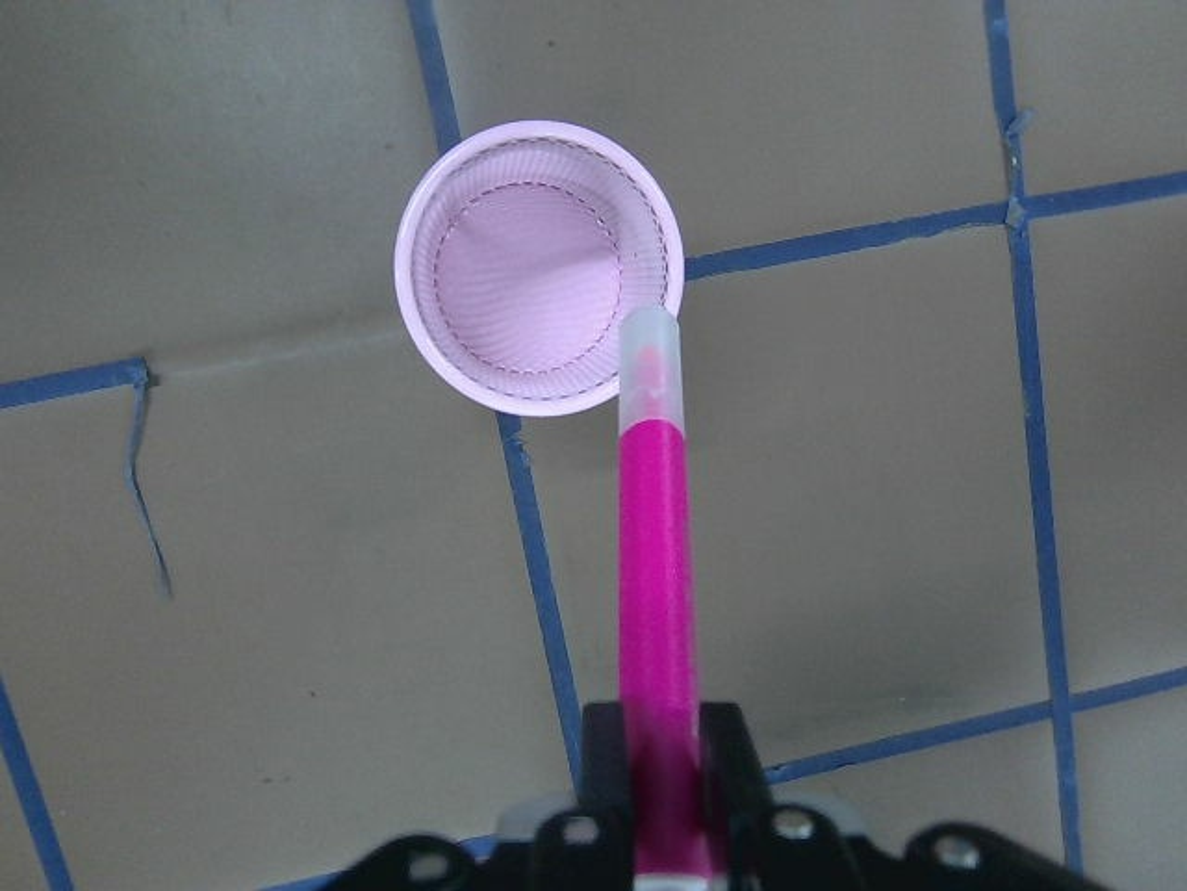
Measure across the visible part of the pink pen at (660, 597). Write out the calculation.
Actual size ≈ 1.4 cm
Edge pixels: (620, 600), (692, 595)
Size in pixels = sqrt((692 - 620)^2 + (600 - 595)^2) = 72 px
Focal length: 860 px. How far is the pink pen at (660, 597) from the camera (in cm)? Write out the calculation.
Distance from the camera = focal length * actual size / size in pixels = 860 * 1.4 / 72 = 16.7 cm
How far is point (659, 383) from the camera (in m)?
0.196
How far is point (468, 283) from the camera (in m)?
0.357
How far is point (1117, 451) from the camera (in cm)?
40.9
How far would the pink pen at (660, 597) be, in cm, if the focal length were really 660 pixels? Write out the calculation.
Distance from the camera = focal length * actual size / size in pixels = 660 * 1.4 / 72 = 12.8 cm
